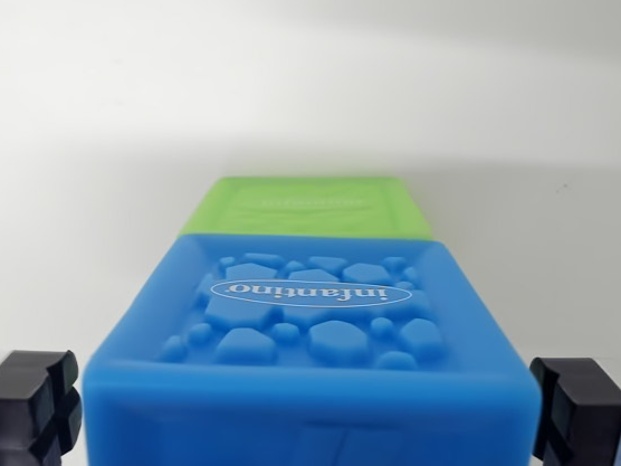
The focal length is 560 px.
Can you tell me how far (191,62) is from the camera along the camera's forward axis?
0.159 metres

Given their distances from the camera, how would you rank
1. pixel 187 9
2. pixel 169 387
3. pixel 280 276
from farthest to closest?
1. pixel 187 9
2. pixel 280 276
3. pixel 169 387

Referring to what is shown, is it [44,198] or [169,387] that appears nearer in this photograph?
[169,387]

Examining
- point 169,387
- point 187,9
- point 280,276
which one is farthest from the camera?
point 187,9

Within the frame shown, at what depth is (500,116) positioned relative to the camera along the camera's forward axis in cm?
16.3

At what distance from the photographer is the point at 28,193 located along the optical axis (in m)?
0.171

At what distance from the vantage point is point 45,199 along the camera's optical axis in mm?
172

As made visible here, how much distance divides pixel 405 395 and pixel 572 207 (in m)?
0.125

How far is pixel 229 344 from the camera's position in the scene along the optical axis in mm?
75

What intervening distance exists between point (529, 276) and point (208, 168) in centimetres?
10.5

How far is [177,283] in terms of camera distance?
0.312 ft

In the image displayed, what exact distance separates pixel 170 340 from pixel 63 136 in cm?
11.2

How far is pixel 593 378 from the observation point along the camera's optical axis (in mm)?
98

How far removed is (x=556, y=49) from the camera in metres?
0.157

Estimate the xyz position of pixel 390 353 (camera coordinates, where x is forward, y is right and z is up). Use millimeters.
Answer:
(75, 10, -16)

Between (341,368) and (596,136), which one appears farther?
(596,136)

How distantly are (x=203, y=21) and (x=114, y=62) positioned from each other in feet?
0.091

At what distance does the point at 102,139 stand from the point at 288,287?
0.325 ft

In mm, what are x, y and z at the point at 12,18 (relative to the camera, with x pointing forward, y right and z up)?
(156, -82, 59)

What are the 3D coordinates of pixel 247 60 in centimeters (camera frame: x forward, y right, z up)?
(15.9, -1.8, 4.9)

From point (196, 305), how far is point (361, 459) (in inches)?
1.35

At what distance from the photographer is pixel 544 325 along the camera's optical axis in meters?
0.182

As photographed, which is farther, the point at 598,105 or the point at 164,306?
the point at 598,105
